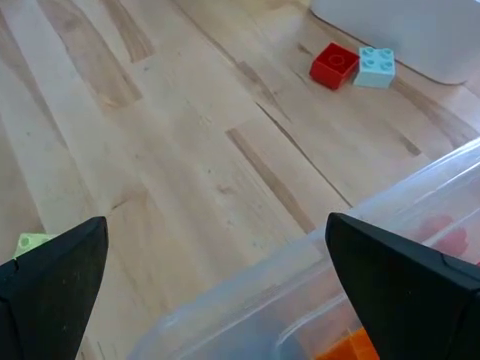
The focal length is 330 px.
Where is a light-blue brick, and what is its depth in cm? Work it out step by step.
Pixel: (375, 66)
Endpoints: (373, 87), (375, 48)
Apparent span = √((375 - 373)² + (87 - 48)²) = 39 px
Physical span ≈ 3.7 cm
Depth = focal length · physical span / apparent span = 330 · 3.7 / 39 = 31.3 cm
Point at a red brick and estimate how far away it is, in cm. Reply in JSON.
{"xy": [335, 65], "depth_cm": 30.2}
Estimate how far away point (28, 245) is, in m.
0.242
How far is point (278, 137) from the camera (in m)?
0.296
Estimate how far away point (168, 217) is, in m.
0.268
